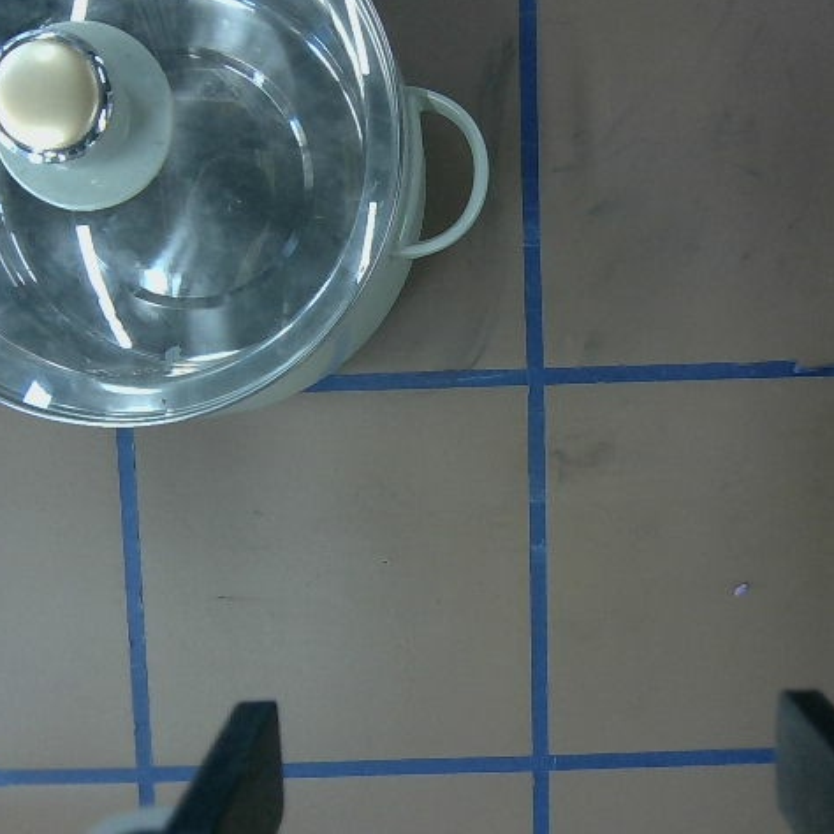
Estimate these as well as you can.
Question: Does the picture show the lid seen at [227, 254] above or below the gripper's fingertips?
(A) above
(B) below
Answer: (A)

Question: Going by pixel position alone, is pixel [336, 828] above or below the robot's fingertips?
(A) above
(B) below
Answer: (B)

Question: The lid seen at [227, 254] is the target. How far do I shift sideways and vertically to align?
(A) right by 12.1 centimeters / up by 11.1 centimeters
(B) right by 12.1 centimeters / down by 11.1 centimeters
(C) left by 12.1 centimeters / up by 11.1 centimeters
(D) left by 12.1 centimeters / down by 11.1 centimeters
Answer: (C)

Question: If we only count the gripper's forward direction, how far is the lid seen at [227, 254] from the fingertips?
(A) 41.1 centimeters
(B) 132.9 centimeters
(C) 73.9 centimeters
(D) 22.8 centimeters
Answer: (D)

